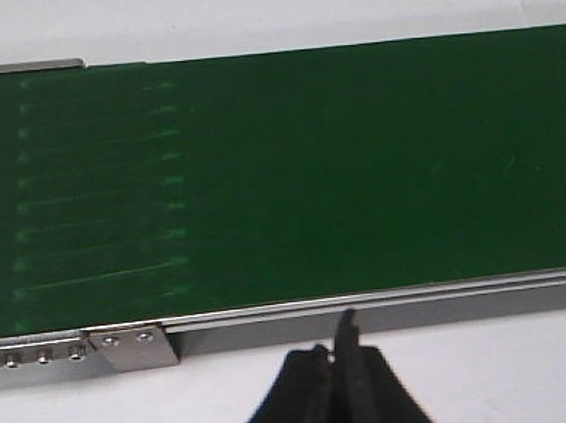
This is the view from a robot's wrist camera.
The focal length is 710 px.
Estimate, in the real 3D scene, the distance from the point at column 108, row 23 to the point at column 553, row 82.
Approx. 0.297m.
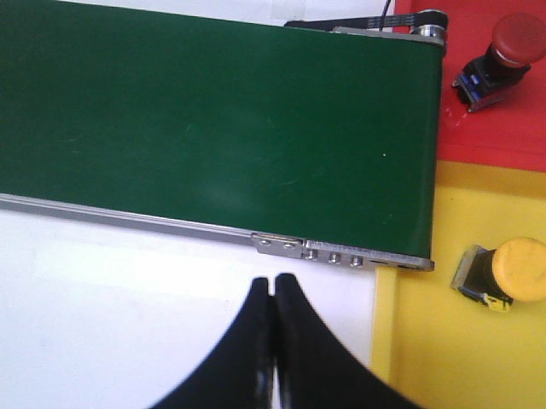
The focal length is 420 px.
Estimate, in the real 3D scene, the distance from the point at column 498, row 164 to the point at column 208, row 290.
Approx. 0.235m.
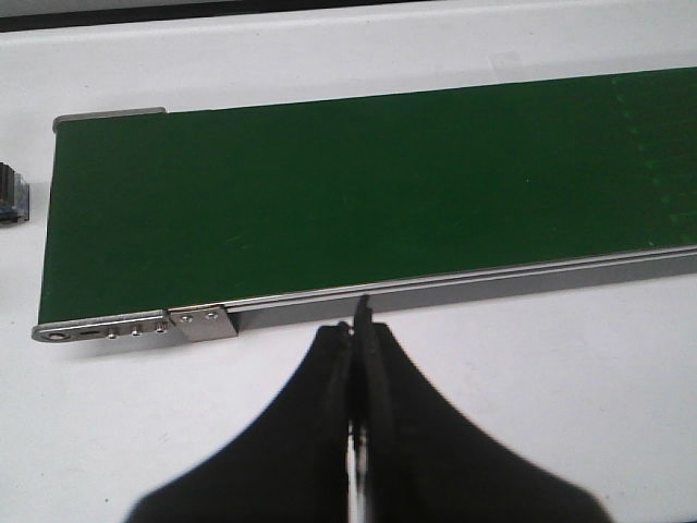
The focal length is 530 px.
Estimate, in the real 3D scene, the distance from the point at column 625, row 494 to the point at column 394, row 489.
Approx. 0.374m.
